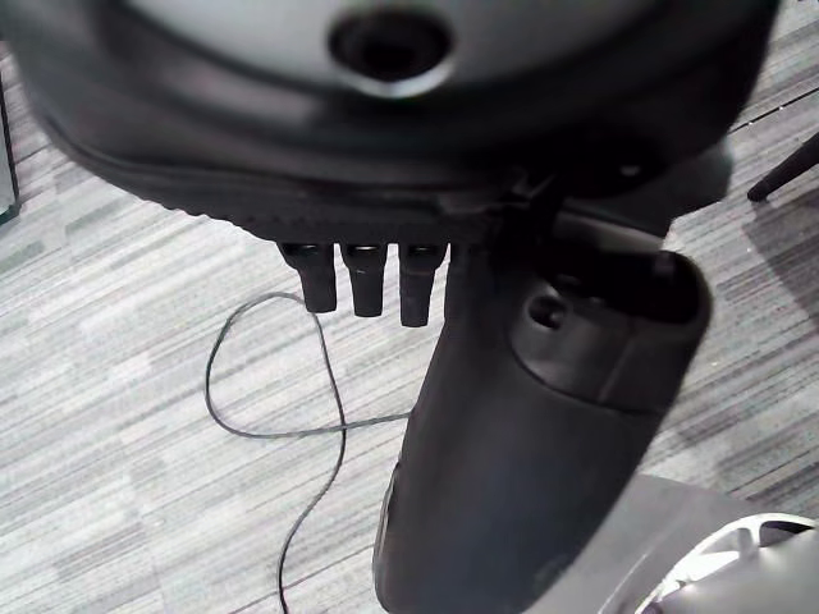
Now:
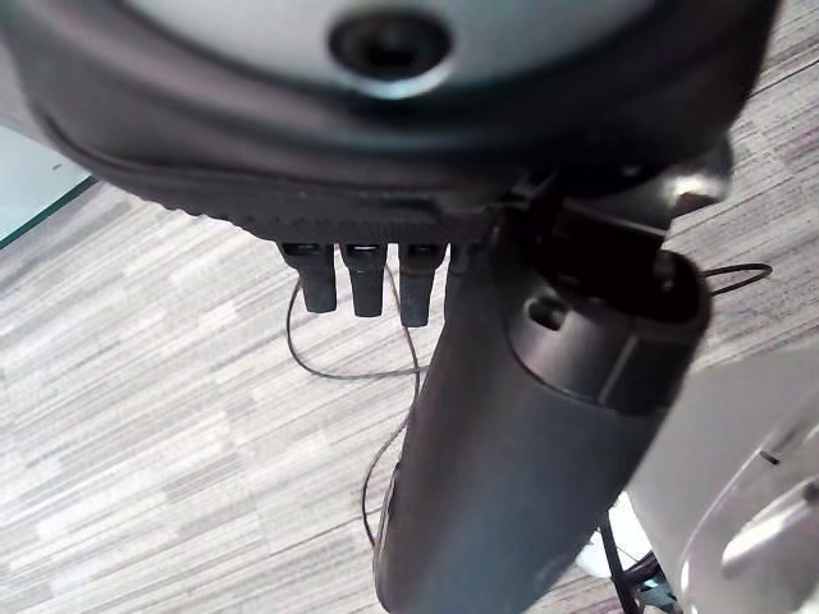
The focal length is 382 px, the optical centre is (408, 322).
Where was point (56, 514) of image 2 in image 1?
out of view
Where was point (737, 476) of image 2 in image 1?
out of view
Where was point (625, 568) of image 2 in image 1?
out of view
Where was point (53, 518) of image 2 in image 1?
out of view
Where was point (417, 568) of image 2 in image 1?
on the gripper
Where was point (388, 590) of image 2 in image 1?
on the gripper
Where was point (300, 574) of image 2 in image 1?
out of view
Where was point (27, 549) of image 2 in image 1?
out of view
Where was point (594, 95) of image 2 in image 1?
on the gripper
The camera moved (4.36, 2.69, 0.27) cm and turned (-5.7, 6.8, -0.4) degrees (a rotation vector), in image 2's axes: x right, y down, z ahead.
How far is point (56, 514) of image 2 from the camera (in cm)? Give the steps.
Match in image 1: out of view, so can't triangulate
Depth by eye ≈ 10.3 cm
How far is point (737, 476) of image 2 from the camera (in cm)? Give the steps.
Match in image 1: out of view, so can't triangulate
Depth by eye ≈ 76.8 cm
